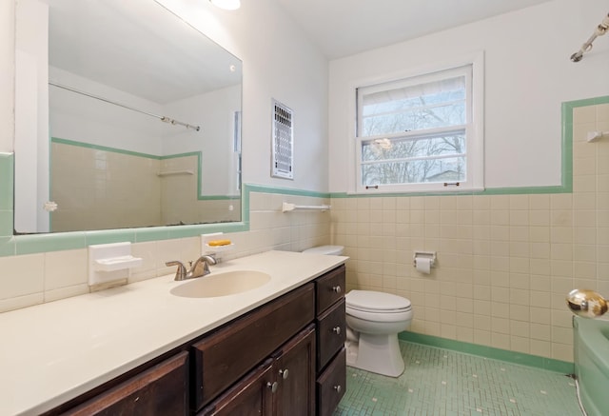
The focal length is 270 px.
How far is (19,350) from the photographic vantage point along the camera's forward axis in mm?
497

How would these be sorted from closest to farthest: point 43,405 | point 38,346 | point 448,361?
point 43,405
point 38,346
point 448,361

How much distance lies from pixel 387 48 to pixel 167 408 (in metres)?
2.64

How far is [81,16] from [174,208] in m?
0.72

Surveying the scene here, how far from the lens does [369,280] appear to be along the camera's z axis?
2303 millimetres

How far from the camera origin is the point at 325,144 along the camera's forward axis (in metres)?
2.43

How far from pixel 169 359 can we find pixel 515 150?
228cm

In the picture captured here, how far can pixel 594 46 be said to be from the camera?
1.66 meters

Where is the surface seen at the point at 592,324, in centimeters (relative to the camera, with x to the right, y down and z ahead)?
(165, 66, 153)

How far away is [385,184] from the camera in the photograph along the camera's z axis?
7.54 ft

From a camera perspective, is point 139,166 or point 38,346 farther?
point 139,166

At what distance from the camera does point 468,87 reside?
2.04 meters

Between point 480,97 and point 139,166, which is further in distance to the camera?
point 480,97

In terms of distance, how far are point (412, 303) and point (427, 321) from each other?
0.55ft

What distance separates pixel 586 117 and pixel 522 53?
583 millimetres

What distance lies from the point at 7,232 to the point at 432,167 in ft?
7.70

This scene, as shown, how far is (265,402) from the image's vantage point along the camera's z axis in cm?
80

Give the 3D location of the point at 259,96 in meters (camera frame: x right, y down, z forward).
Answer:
(-0.27, -0.67, 1.61)

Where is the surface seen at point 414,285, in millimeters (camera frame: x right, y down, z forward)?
(881, 618, 2141)

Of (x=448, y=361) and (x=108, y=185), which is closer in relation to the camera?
(x=108, y=185)

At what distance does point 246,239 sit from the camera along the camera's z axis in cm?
148

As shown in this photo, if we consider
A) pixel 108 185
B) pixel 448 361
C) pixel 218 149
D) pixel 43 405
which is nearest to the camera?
pixel 43 405

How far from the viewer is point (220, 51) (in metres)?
1.37
